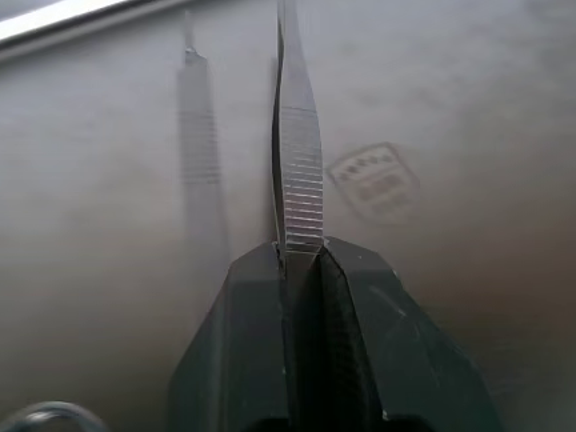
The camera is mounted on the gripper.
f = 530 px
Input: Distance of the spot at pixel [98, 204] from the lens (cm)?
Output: Estimated at 11.8 centimeters.
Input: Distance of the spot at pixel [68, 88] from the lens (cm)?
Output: Estimated at 13.5 centimeters.
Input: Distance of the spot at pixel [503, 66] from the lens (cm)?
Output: Estimated at 15.7 centimeters.
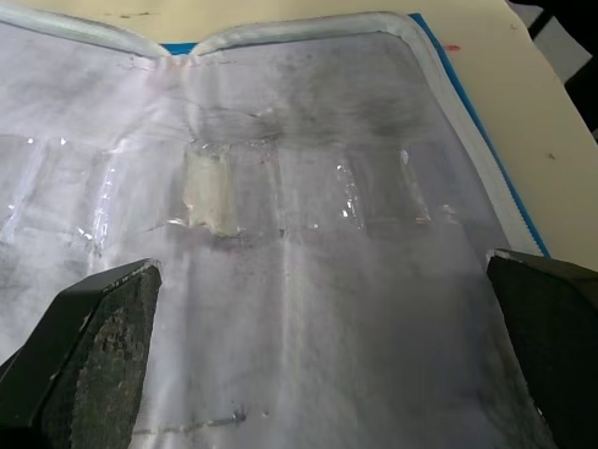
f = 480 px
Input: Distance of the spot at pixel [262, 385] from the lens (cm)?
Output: Estimated at 8.9 centimeters.
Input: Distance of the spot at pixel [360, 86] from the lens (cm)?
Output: Estimated at 14.8 centimeters.
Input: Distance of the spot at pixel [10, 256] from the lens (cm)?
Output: Estimated at 10.0 centimeters.
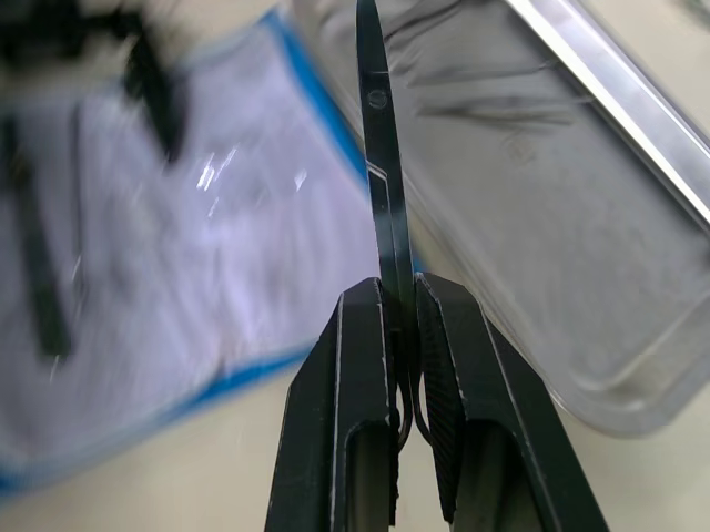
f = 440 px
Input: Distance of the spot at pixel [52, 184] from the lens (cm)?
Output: Estimated at 19.5 centimeters.
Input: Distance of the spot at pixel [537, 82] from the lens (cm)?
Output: Estimated at 28.4 centimeters.
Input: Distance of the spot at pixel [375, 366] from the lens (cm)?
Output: Estimated at 6.5 centimeters.
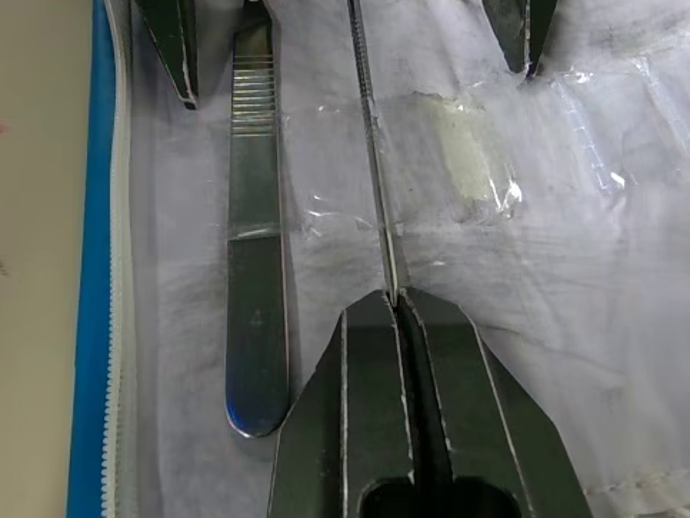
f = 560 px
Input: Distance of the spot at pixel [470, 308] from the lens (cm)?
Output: Estimated at 10.5 centimeters.
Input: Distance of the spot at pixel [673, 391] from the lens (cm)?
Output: Estimated at 9.8 centimeters.
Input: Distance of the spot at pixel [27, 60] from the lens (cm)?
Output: Estimated at 12.9 centimeters.
